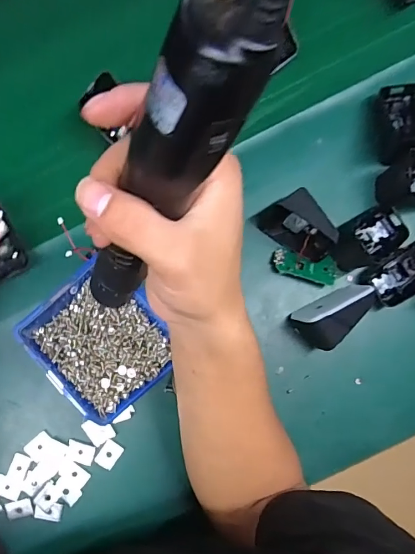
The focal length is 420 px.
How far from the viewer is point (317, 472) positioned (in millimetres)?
424

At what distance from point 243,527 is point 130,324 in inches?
7.92

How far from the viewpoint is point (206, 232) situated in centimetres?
22.4

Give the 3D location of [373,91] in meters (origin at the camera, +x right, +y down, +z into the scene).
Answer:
(0.149, -0.163, 0.515)

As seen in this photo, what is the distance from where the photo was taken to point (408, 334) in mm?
477

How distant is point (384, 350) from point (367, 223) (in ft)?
0.42

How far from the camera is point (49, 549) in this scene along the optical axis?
36.6cm

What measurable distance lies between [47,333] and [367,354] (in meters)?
0.32

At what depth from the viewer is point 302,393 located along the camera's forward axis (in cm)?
45.0

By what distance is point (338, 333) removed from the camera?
17.13 inches

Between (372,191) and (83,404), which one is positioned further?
(372,191)

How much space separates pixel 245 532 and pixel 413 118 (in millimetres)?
420

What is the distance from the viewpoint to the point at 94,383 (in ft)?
1.22

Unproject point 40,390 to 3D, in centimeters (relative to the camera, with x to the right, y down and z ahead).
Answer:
(-17.2, 11.9, 40.0)

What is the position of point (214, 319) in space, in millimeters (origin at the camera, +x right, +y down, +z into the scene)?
(2, 28, 248)

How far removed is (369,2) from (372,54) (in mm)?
49

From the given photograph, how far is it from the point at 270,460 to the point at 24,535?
0.27 m

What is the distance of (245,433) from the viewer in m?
0.30

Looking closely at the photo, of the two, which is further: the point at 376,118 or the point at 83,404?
the point at 376,118

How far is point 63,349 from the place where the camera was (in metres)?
0.37
